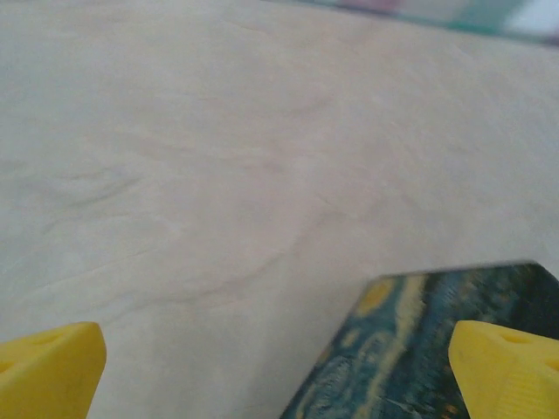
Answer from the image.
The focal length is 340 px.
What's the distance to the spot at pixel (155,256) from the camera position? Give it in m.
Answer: About 0.309m.
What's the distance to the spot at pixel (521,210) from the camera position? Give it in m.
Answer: About 0.420m.
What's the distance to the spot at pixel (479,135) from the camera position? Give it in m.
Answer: About 0.437m.
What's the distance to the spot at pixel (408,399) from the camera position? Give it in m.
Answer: About 0.185m.
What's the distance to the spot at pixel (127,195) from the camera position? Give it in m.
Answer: About 0.318m.
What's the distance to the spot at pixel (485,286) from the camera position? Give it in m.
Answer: About 0.204m.
